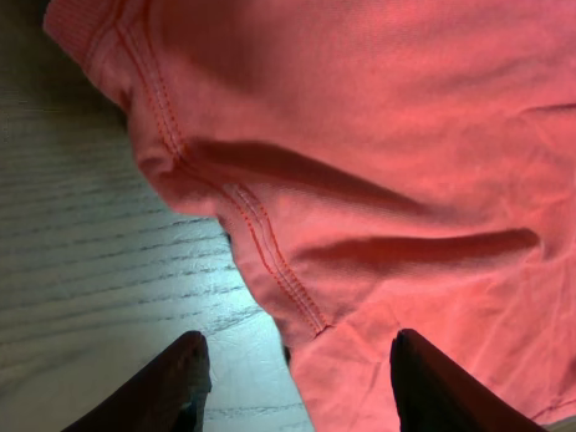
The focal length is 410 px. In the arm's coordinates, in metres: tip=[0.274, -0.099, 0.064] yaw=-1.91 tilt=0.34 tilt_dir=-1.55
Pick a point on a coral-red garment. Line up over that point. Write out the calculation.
Coral-red garment: at (426, 137)
Going straight down, the gripper lands at: (247, 248)
Error right in the image: about 0.082 m
Error up in the image: about 0.035 m
Image right, in the arm's axes = (cos(yaw), sin(yaw)) = (cos(-1.91), sin(-1.91)) = (-0.333, -0.943)
Image up, in the arm's axes = (-sin(yaw), cos(yaw)) = (0.943, -0.333)
Move = error right * image right + error up * image up = 0.082 * (-0.333, -0.943) + 0.035 * (0.943, -0.333) = (0.006, -0.089) m
Goal = tip + move = (0.274, -0.099) + (0.006, -0.089) = (0.280, -0.188) m
Length of the move = sqrt(0.006^2 + (-0.089)^2) = 0.089 m
Lined up to begin with (within 0.02 m)? 0.089 >= 0.02, so no
